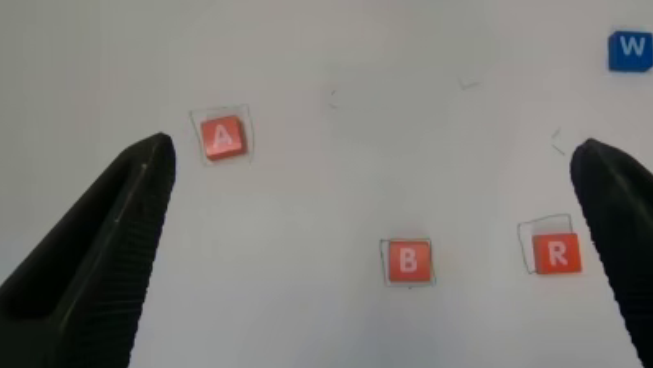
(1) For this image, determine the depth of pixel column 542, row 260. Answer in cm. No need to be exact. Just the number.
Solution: 40
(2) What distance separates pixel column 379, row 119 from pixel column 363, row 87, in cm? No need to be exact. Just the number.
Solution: 3
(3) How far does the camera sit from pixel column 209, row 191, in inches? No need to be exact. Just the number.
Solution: 17
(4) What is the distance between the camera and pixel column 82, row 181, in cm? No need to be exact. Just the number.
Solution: 44
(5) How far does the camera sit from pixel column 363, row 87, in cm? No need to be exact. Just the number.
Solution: 44
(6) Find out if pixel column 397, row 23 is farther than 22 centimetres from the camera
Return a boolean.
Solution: True
